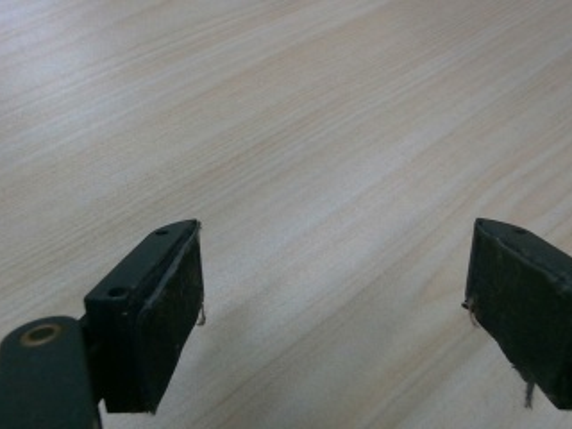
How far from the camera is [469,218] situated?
141mm

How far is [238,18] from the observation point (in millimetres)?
193

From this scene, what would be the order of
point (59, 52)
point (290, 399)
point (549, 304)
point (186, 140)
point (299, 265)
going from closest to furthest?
point (549, 304) < point (290, 399) < point (299, 265) < point (186, 140) < point (59, 52)

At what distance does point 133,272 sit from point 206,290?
0.176 ft

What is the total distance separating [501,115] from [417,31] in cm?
6.3

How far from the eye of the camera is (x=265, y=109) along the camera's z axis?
0.536 feet

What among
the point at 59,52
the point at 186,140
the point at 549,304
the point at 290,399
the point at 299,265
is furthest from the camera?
the point at 59,52

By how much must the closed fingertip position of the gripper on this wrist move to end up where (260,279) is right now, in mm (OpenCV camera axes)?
(-24, 15, 15)

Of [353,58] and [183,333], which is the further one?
[353,58]

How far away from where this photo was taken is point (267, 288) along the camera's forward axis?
0.411ft

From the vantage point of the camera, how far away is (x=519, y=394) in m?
0.111

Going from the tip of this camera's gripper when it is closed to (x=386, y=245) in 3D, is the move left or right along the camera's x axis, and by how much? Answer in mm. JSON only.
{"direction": "right", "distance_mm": 19}

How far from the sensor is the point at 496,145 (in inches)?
6.25

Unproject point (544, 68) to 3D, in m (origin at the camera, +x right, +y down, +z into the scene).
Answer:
(0.128, -0.072, 0.184)

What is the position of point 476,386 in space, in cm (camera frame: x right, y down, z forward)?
(5.7, 5.1, 11.2)

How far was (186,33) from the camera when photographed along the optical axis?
0.609ft

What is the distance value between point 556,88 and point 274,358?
179mm

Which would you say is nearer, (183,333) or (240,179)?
(183,333)

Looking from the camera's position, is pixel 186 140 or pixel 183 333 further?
pixel 186 140

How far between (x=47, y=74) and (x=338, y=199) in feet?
0.445

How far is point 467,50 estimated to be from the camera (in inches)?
7.40

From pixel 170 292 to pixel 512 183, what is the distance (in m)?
0.137

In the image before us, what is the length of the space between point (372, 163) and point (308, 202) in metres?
0.032

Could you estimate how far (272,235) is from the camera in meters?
0.135

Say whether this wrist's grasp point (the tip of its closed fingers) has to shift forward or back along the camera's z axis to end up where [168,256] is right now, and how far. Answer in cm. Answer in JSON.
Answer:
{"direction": "back", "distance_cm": 3.2}

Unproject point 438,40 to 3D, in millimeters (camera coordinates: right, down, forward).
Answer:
(77, -88, 191)

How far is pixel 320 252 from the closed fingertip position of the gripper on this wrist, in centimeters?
2.2
